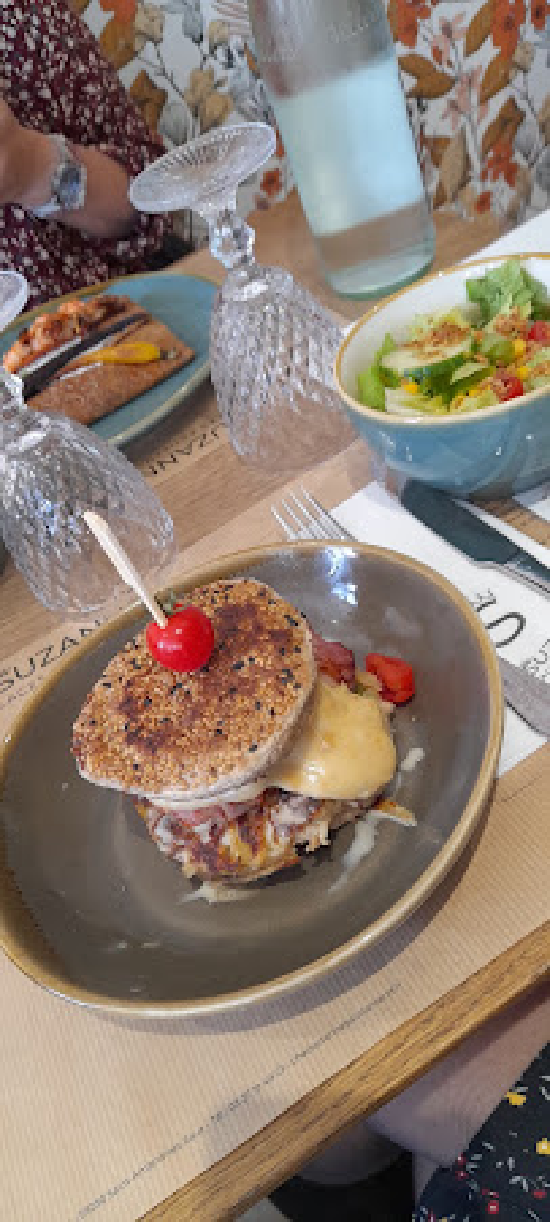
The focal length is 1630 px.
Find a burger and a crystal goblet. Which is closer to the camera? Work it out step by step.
Burger: at (239, 738), depth ≈ 55.6 cm
Crystal goblet: at (253, 310), depth ≈ 78.1 cm
Depths: 55.6 < 78.1
Closer: burger
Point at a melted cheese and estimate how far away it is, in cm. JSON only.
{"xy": [323, 754], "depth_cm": 56.7}
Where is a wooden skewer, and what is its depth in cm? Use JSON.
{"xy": [123, 564], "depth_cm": 56.2}
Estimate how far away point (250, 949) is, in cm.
55.5
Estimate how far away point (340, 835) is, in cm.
58.3
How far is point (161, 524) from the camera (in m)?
0.771
